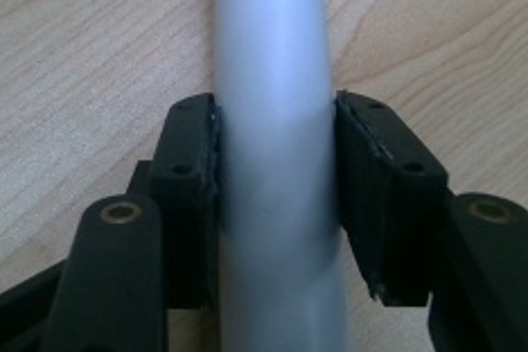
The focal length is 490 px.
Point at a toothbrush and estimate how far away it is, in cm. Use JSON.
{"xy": [280, 267], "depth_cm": 8.3}
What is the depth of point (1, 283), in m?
0.103
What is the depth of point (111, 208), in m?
0.071
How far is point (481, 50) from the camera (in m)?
0.128
